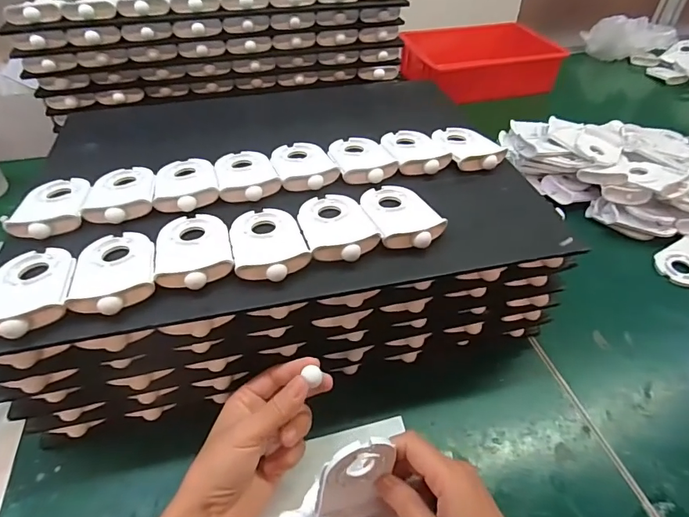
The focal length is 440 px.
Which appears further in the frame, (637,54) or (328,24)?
(637,54)

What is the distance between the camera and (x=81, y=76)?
524mm

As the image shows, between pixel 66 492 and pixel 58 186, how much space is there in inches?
10.58

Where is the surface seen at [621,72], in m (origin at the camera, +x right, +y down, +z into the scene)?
(0.670, -0.456, 1.043)

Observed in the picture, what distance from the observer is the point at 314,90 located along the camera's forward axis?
2.006ft

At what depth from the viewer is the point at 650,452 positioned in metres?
0.40

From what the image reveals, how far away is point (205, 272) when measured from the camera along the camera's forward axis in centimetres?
33.1

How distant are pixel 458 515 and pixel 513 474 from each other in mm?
107

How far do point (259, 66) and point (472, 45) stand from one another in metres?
0.51

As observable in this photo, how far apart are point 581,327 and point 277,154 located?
14.81 inches

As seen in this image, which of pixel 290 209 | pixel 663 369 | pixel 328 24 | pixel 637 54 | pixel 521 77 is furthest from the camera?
pixel 637 54

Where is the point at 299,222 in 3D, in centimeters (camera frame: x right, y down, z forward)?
(-4.0, -3.3, 38.0)

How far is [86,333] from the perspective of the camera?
305 millimetres

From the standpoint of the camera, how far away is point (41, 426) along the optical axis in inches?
14.95

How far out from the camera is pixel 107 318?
1.031 feet

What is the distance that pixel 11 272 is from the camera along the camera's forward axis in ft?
1.09

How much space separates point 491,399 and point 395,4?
48.7 cm

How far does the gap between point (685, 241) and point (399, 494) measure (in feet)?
1.64

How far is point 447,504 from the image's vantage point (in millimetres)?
308

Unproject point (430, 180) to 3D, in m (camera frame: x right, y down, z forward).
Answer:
(0.086, -0.081, 0.442)

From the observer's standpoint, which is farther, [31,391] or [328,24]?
[328,24]

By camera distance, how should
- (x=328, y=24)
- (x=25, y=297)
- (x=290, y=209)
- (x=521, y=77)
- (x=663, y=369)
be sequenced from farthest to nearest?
(x=521, y=77)
(x=328, y=24)
(x=663, y=369)
(x=290, y=209)
(x=25, y=297)

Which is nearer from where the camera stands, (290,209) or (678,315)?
(290,209)
